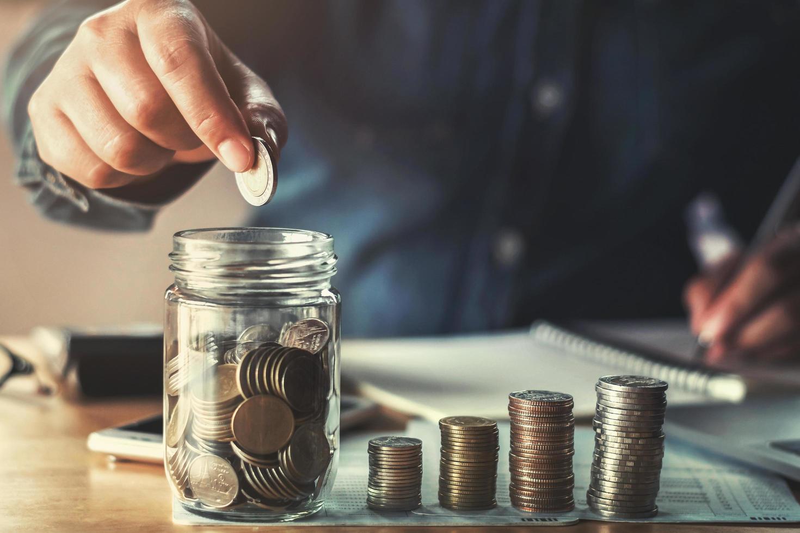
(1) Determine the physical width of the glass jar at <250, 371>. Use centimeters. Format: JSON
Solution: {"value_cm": 5.9}
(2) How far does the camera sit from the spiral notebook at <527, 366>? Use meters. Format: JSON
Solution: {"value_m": 0.704}
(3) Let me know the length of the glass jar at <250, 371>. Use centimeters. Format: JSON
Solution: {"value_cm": 10.1}
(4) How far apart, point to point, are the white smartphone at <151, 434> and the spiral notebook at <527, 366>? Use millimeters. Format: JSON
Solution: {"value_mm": 244}
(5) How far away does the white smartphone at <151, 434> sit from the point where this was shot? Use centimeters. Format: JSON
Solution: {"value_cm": 52.9}
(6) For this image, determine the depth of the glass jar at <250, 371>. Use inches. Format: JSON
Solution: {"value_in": 17.2}
